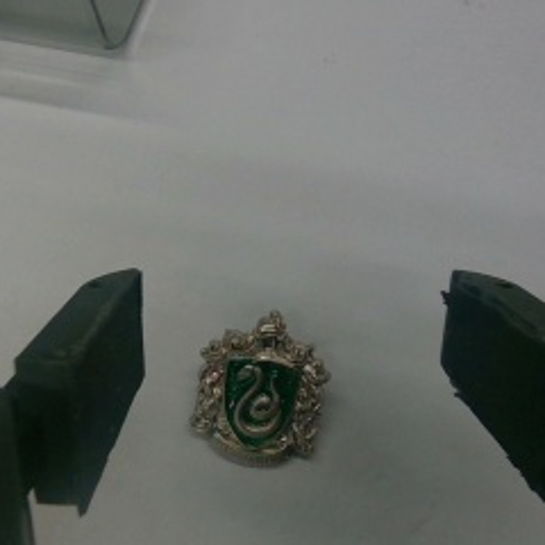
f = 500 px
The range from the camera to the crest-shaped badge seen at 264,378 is 12.6 centimeters.
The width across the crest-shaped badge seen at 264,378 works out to 3.0 centimeters.
